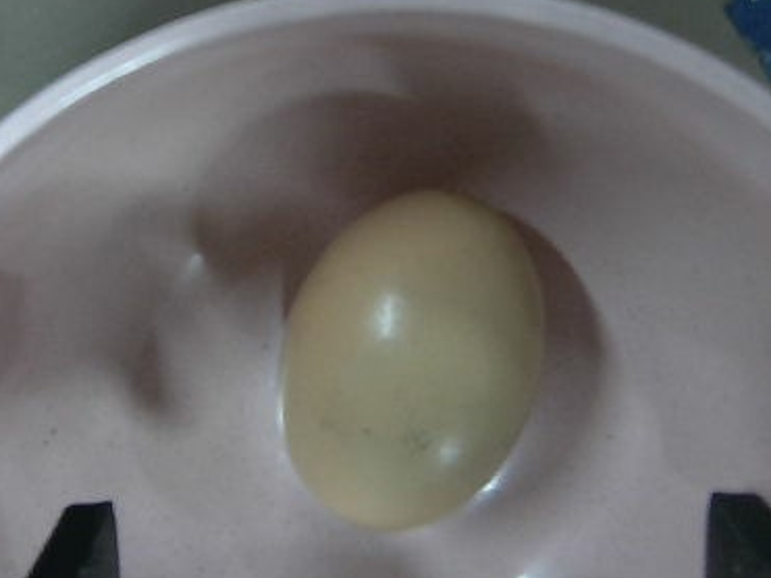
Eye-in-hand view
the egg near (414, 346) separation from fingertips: 34 mm
